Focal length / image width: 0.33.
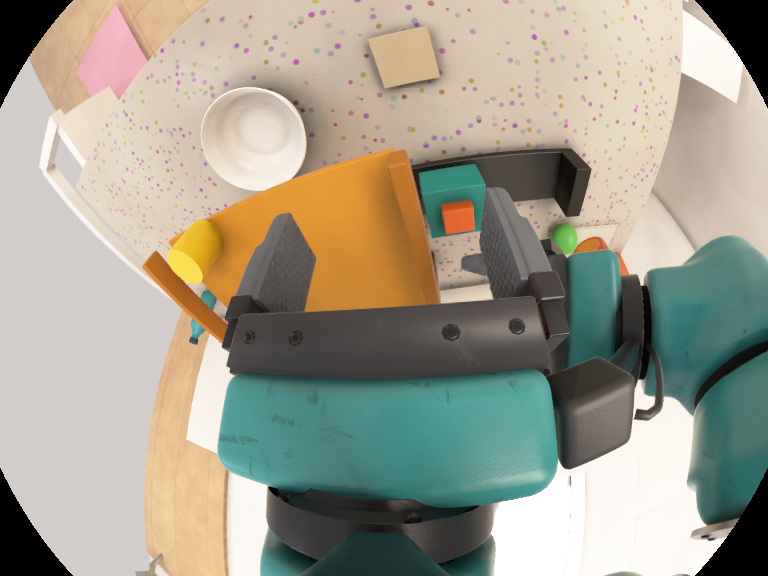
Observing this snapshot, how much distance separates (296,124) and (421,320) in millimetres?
363

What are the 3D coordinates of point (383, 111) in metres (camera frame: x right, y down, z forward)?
(-0.001, -0.248, 0.300)

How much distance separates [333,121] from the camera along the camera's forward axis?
12.31 inches

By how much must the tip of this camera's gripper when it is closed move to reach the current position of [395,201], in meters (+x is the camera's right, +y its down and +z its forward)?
(0.007, -0.039, 0.074)

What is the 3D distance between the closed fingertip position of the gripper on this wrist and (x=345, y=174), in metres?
0.09

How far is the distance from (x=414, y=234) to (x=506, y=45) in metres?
0.31

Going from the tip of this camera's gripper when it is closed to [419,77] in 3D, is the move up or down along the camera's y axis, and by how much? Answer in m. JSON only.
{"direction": "up", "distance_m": 0.237}

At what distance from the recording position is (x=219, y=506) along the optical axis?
627 mm

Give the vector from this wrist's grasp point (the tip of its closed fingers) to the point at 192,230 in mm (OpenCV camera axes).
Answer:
(-199, -27, 79)

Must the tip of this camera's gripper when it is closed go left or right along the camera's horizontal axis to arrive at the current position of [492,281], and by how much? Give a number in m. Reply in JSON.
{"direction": "right", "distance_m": 0.047}

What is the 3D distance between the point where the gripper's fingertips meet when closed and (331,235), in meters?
0.12

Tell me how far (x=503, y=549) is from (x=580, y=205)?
88.6 centimetres

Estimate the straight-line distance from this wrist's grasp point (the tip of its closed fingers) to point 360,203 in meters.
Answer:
0.09

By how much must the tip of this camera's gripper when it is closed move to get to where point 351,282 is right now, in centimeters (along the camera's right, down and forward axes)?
(-3.8, 2.6, 15.1)

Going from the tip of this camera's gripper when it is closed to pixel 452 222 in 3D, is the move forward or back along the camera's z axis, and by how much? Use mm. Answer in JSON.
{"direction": "forward", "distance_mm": 217}

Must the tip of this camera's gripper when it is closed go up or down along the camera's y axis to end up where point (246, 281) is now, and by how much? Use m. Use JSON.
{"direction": "down", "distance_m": 0.029}

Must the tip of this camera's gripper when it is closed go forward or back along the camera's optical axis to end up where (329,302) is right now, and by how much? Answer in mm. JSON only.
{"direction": "forward", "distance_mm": 181}

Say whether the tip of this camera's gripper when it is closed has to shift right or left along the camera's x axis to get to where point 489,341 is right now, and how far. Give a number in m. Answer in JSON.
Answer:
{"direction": "right", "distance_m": 0.024}

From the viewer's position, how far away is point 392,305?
304mm

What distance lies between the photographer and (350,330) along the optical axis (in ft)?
0.22
